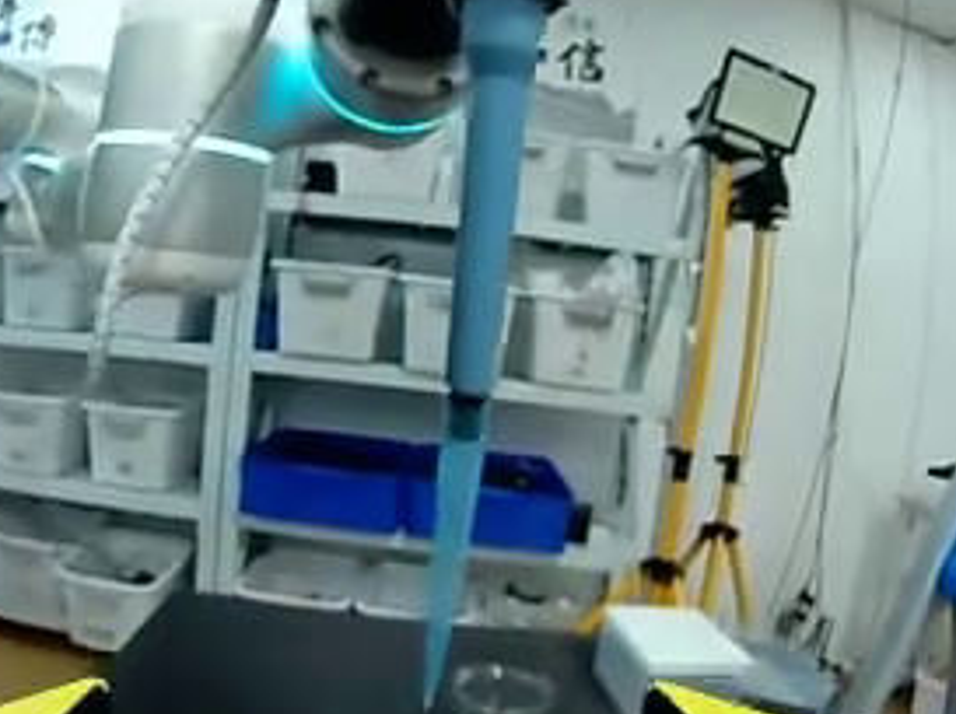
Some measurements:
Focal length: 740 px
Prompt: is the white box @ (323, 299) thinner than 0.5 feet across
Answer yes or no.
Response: No

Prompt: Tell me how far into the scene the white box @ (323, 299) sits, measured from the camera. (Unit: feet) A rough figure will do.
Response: 6

